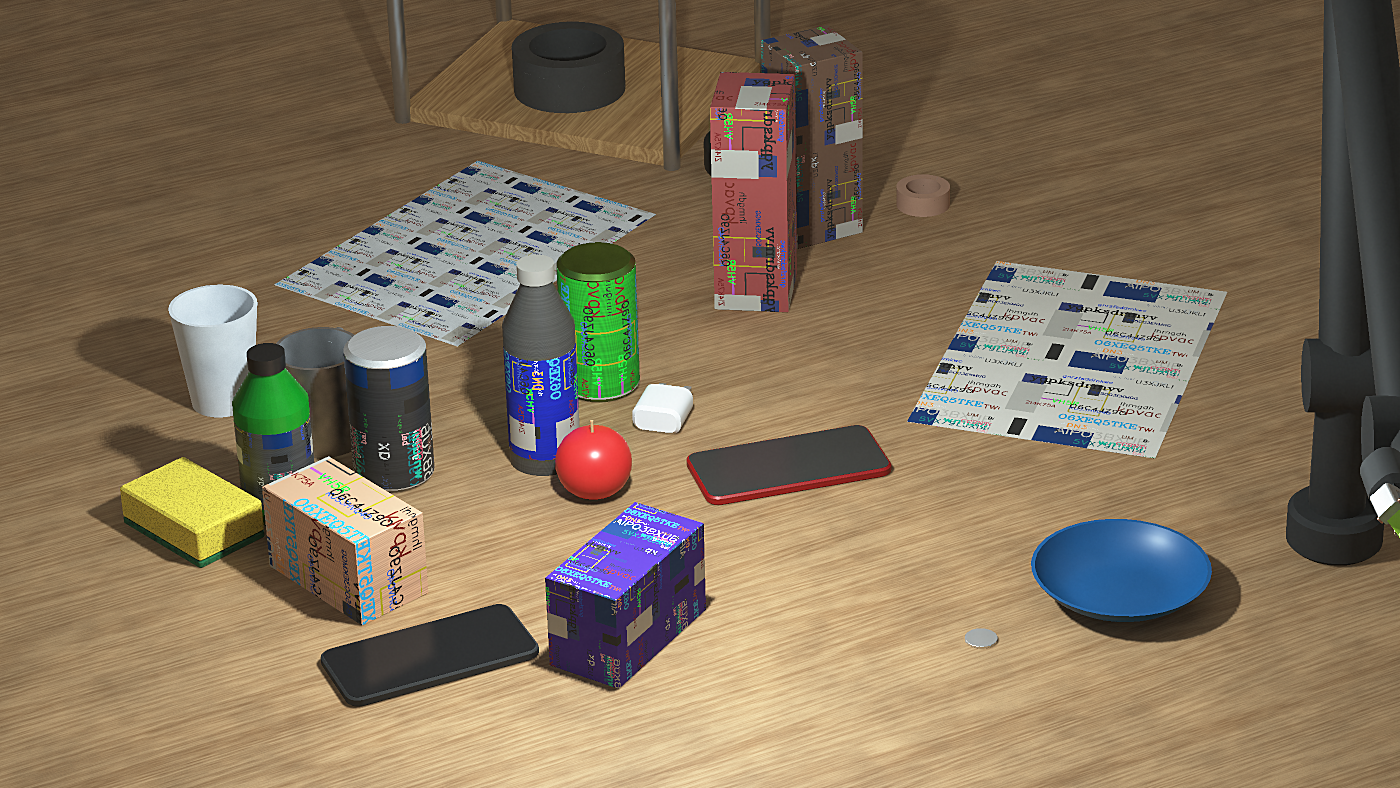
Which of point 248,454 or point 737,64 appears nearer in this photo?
point 248,454

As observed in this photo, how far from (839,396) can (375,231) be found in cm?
52.6

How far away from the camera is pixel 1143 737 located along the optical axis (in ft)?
8.421

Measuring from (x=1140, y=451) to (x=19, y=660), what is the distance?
0.916 m

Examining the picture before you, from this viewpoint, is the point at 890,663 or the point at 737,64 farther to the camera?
the point at 737,64

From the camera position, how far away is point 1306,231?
324.1 cm

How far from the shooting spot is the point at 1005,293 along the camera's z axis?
10.338 ft

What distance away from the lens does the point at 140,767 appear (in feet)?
8.411

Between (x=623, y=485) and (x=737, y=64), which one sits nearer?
(x=623, y=485)

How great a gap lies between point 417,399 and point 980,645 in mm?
507

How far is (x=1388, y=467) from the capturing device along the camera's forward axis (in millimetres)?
2230

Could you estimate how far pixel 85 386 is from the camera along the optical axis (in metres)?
3.046

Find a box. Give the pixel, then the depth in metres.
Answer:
[824, 130], 3.187 metres

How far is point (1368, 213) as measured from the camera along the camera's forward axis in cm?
248.4

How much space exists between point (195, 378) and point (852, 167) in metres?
0.640

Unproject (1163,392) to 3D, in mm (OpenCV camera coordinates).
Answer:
(390, -1, 2994)

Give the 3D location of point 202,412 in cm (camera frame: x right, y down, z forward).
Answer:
(-41.9, 1.6, 299.7)

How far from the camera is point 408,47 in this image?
3.637 metres
